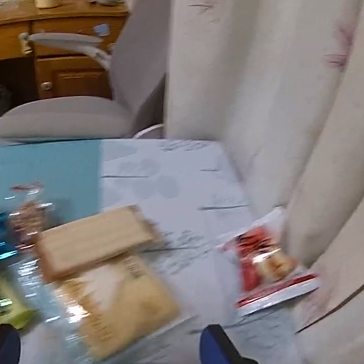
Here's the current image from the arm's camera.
distance from camera to the tan cracker pack at x=94, y=236, in cm? Roughly is fine.
I'd estimate 29 centimetres.
distance from camera to the red-and-white pack at x=268, y=266, in cm? Roughly is fine.
I'd estimate 30 centimetres.
distance from camera to the snack packet at x=129, y=303, in cm? Roughly is fine.
I'd estimate 26 centimetres.
distance from camera to the cream curtain at x=357, y=130, in cm? Roughly is fine.
I'd estimate 22 centimetres.
distance from camera to the green pack at x=2, y=303, in cm? Roughly is fine.
I'd estimate 24 centimetres.
distance from camera to the point at x=67, y=153, in cm? Roughly is fine.
I'd estimate 44 centimetres.
Of the point at x=357, y=200 and the point at x=225, y=300, which sits deeper in the scene?
I think the point at x=225, y=300.
